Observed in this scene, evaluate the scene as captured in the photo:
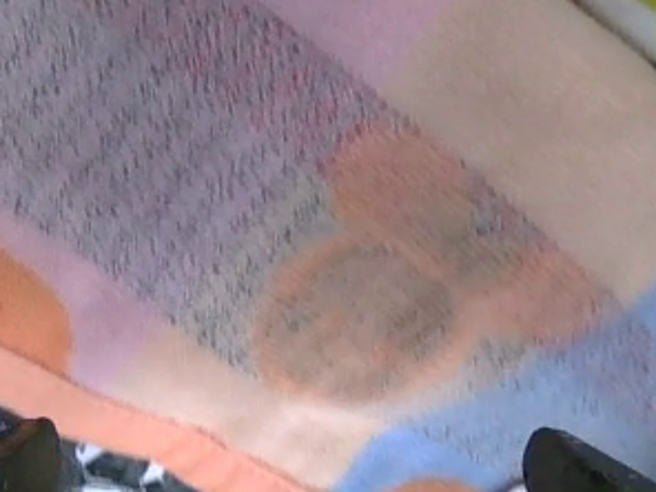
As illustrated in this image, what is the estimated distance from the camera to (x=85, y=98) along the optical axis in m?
0.15

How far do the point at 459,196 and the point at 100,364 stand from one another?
0.08m

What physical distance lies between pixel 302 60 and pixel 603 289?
0.07 m

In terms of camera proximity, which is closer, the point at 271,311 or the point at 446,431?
the point at 271,311

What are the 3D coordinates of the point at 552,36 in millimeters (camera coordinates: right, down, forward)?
(37, -34, 148)

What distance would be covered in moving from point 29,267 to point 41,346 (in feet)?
0.06

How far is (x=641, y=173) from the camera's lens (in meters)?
0.15

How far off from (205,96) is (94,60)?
0.02 m

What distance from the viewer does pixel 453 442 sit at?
0.20 metres

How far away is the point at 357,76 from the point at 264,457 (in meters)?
0.09

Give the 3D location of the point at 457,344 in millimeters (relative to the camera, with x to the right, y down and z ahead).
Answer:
(26, 20, 174)

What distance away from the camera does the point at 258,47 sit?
147 mm

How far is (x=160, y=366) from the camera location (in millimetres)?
176

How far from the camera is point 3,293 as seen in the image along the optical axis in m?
0.17

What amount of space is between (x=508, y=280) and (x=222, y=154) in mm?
58

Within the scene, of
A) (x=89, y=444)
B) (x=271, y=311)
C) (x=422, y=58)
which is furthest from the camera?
(x=89, y=444)

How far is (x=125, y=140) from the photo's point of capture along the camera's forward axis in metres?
0.15

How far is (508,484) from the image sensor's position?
0.674 feet

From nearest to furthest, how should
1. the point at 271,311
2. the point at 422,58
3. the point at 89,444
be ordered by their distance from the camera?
the point at 422,58, the point at 271,311, the point at 89,444

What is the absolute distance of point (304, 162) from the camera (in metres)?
0.15

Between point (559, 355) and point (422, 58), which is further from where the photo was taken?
point (559, 355)

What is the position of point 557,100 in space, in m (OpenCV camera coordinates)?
(0.038, -0.024, 0.149)
